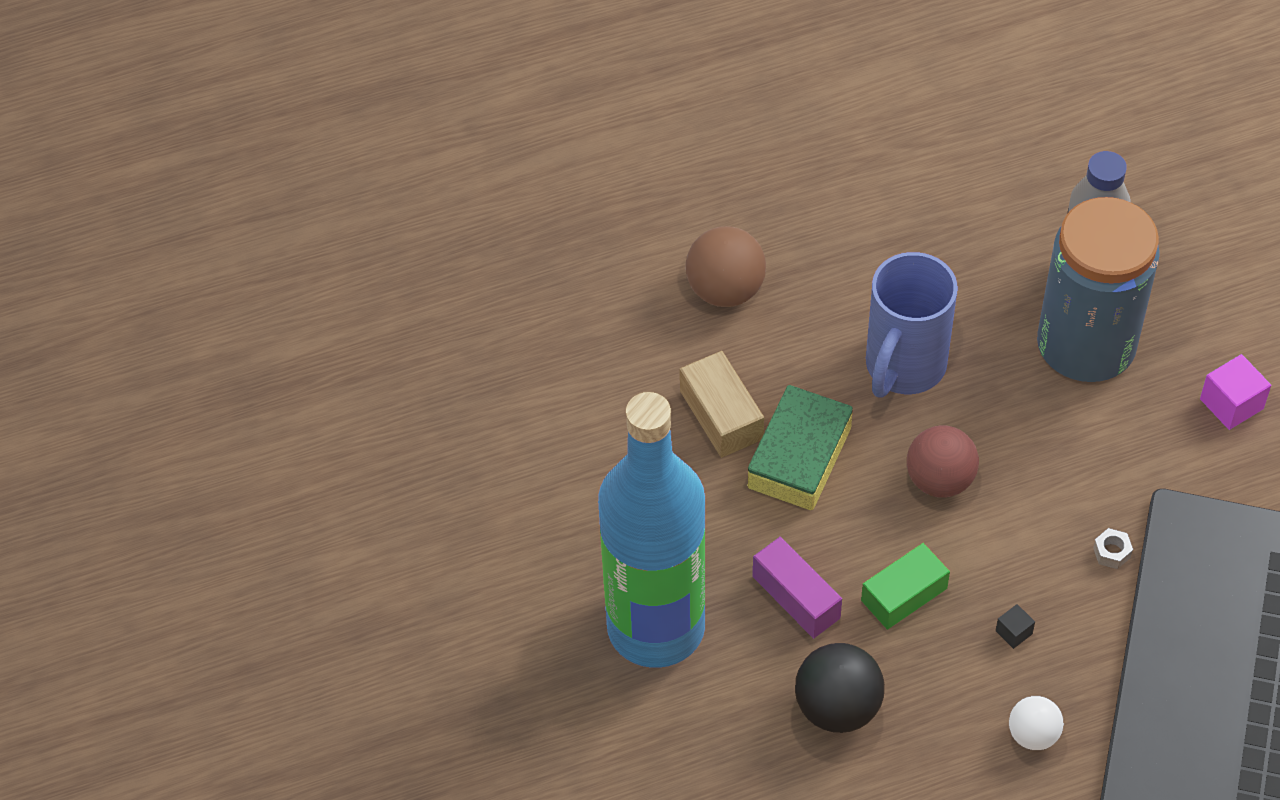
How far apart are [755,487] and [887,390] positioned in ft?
0.44

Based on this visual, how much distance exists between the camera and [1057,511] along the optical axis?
2052 millimetres

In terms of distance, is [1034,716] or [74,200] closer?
[1034,716]

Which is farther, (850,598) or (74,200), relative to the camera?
(74,200)

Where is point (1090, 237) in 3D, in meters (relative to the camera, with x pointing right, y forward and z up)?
(0.349, 2.011, 0.126)

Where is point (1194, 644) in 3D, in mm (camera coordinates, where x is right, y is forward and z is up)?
(421, 1971, -185)

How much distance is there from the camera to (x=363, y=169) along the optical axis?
2.26 m

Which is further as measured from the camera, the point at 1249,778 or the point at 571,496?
the point at 571,496

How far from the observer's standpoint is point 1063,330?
2.07 m

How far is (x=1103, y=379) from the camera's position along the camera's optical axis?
2.11 meters

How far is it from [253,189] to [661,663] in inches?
23.01

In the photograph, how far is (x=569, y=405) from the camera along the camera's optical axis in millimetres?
2117

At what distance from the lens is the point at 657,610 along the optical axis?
190.8 cm

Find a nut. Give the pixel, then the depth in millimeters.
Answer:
(1114,540), 2029 millimeters

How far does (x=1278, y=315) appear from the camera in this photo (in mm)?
2150

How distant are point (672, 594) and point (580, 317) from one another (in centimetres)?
35.2

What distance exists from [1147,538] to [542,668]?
0.48 meters

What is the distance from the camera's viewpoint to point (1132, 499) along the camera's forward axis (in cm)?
205.6
